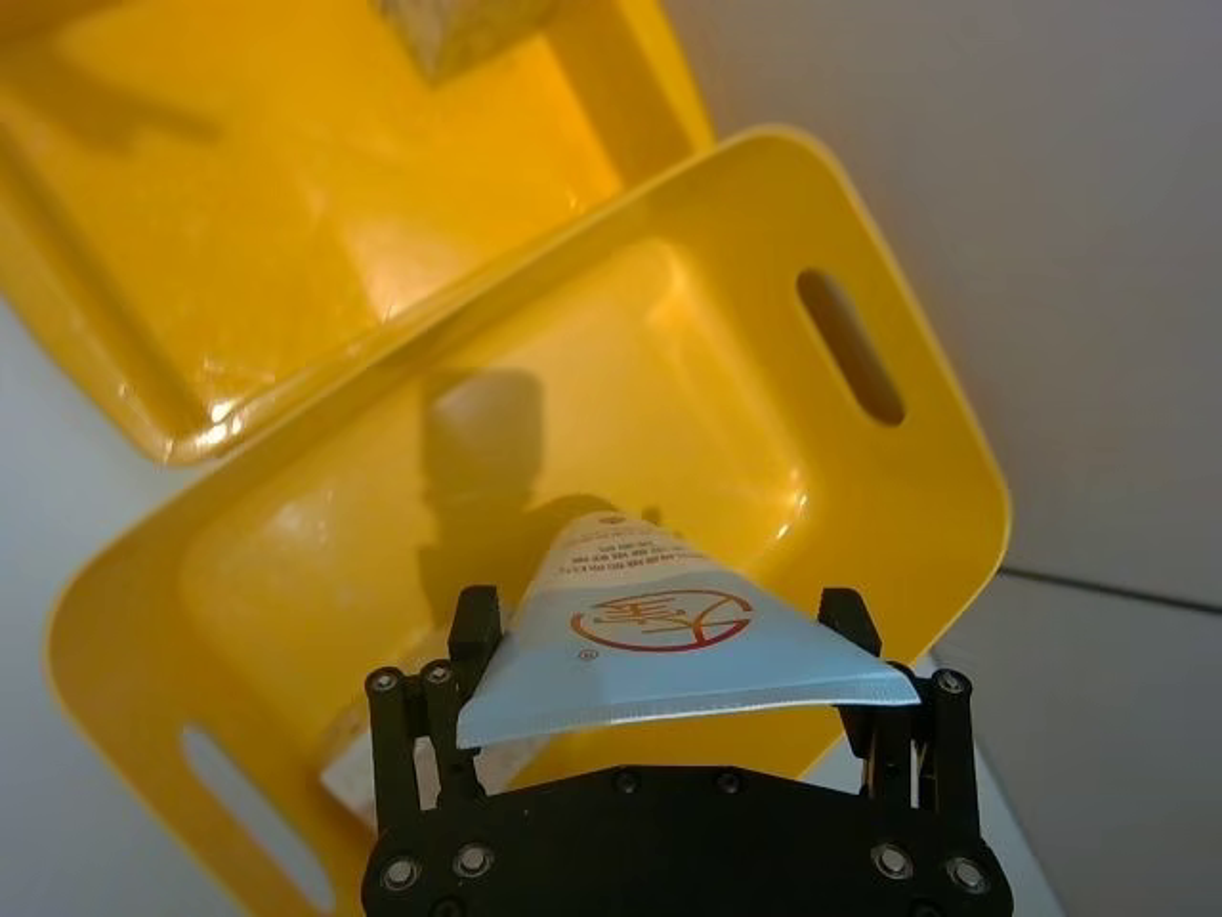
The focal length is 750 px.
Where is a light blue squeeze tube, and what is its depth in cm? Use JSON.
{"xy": [634, 629], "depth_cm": 15.6}
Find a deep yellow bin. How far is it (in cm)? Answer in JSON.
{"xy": [673, 367], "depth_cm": 38.0}
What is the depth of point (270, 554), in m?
0.321
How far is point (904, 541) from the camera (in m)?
0.351
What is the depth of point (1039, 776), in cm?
42.9
